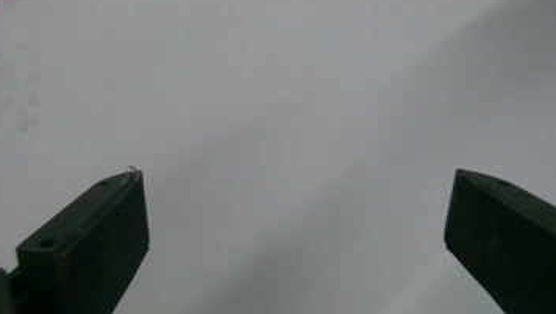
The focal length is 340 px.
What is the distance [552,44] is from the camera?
0.227 metres

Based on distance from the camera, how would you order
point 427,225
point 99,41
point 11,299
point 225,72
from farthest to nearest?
point 99,41 → point 225,72 → point 427,225 → point 11,299

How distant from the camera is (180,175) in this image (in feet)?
0.580

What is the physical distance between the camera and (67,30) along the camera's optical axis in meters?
0.261

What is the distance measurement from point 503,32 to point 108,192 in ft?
0.873

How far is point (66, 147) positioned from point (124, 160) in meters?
0.039

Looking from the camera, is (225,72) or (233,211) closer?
(233,211)

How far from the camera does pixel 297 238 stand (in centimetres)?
15.5

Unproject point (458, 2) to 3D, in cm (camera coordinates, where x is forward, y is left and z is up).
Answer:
(26.2, -13.4, 11.5)

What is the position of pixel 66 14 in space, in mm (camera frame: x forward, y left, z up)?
(276, 177, 119)

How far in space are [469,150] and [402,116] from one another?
3.8cm

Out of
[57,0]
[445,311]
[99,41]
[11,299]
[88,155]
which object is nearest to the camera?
[11,299]

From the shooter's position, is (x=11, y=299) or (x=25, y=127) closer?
(x=11, y=299)

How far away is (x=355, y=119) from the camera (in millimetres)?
196

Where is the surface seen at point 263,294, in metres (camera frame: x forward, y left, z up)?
(0.140, 0.006, -0.058)

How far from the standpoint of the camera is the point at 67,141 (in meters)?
0.193

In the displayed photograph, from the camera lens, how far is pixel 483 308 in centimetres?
13.5

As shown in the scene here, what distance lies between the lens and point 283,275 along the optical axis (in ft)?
0.475

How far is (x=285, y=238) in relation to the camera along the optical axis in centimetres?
15.5

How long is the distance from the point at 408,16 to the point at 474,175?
0.655 feet

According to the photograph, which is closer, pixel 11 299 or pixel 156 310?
pixel 11 299

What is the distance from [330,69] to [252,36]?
0.215 feet

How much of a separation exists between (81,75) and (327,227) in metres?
0.195
